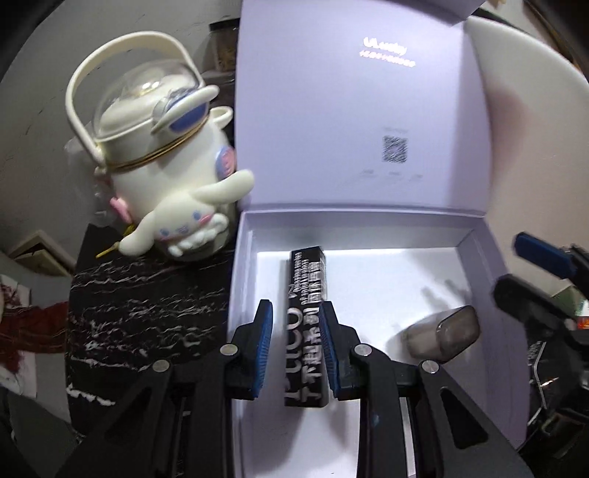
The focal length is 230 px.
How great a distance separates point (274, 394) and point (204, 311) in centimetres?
8.9

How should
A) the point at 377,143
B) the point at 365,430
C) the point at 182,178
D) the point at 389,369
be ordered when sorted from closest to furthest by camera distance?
the point at 365,430 → the point at 389,369 → the point at 182,178 → the point at 377,143

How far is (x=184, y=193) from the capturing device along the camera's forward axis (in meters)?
0.118

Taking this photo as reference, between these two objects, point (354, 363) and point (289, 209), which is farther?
point (289, 209)

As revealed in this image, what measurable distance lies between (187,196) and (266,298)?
0.327ft

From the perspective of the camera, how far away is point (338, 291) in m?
0.180

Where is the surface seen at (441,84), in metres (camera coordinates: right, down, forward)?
(0.120, -0.134, 0.116)

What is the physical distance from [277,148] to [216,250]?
0.098 m

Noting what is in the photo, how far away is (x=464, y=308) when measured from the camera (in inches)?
5.00

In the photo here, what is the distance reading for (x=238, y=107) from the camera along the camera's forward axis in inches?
5.09

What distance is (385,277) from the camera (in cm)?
18.6

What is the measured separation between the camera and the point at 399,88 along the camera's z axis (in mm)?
122

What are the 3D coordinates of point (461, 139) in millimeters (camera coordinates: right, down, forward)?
(139, -91, 132)

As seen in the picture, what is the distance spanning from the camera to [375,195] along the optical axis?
152 millimetres

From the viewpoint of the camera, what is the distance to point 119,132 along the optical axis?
0.081m

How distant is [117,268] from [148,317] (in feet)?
0.262

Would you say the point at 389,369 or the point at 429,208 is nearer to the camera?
the point at 389,369
